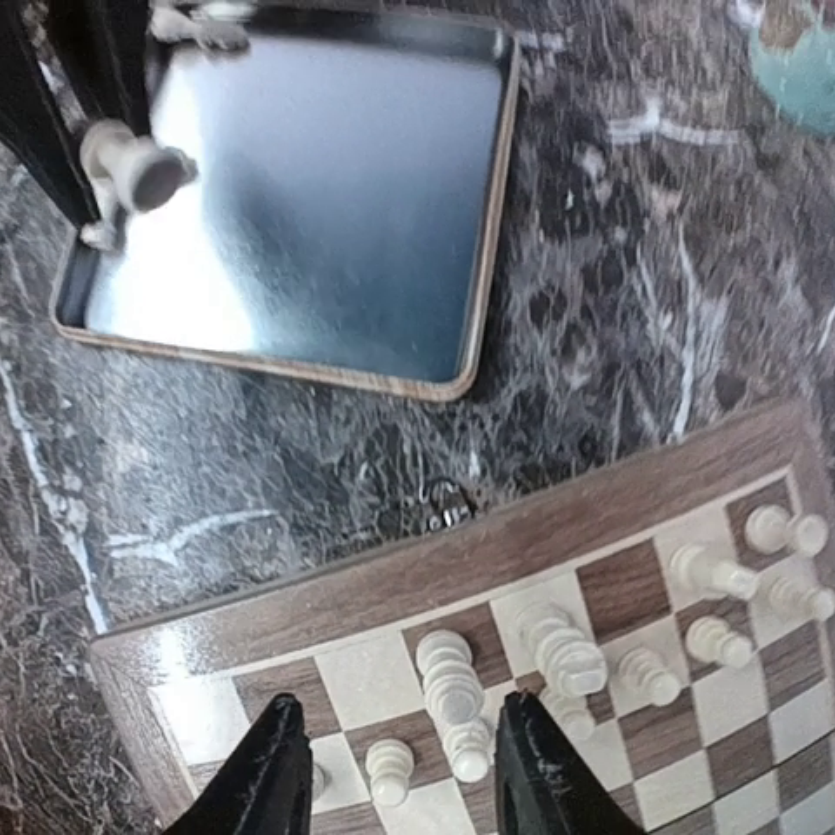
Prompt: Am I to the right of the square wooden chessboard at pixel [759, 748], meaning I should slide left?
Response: no

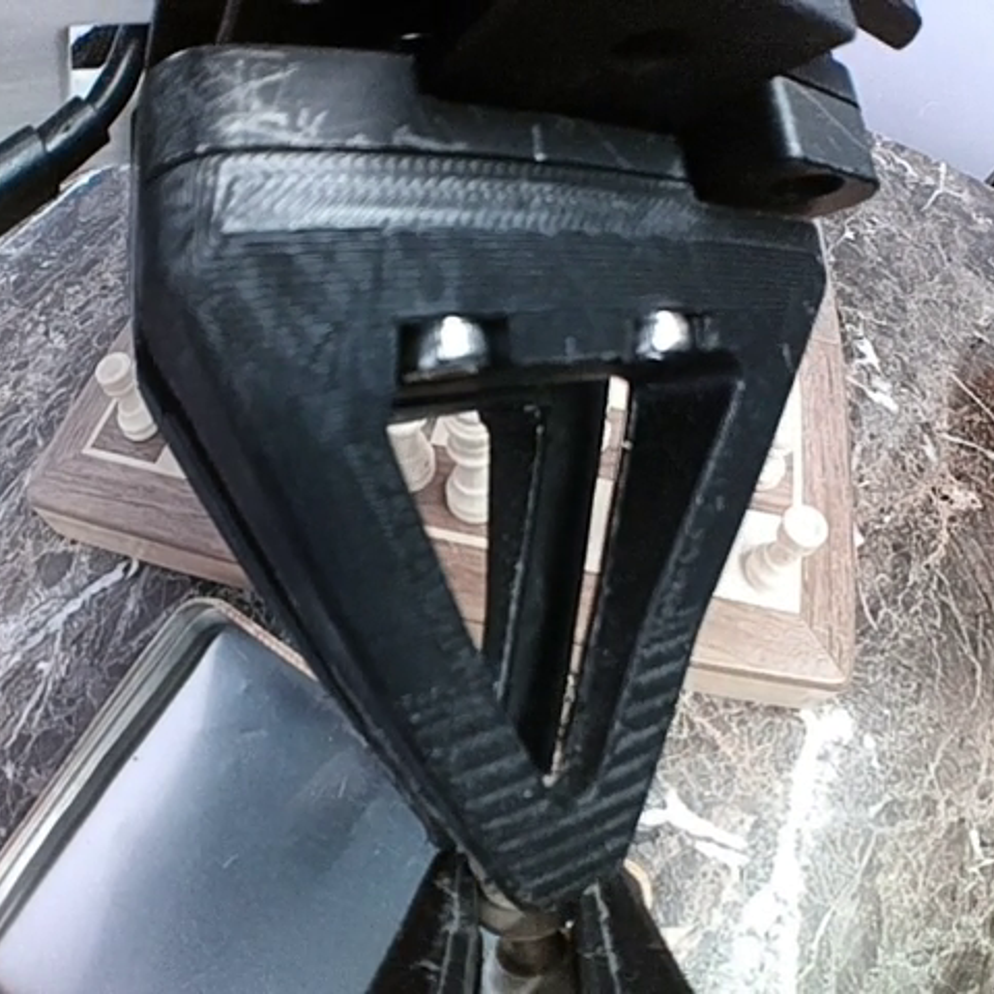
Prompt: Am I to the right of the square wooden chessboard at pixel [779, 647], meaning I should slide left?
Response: no

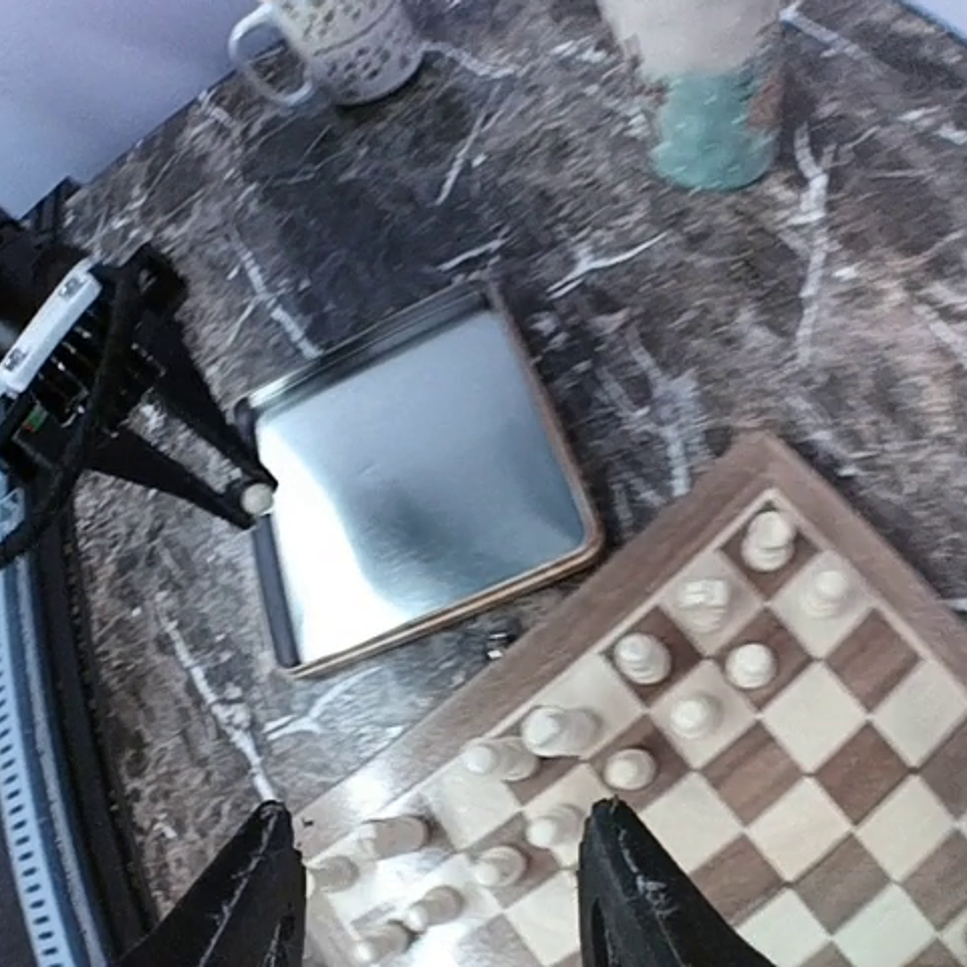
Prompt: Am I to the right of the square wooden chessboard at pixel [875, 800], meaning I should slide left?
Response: no

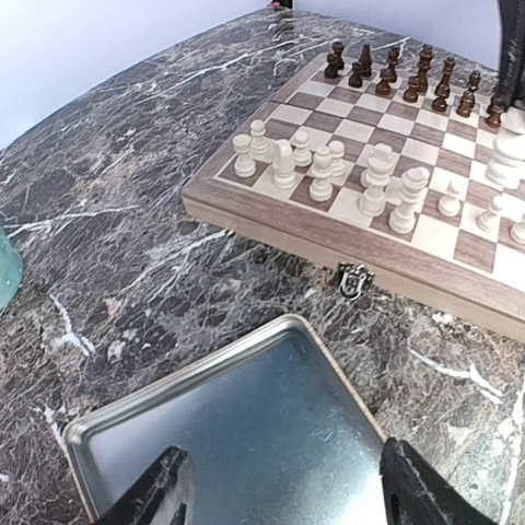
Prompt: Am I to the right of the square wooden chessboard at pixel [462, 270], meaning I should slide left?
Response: no

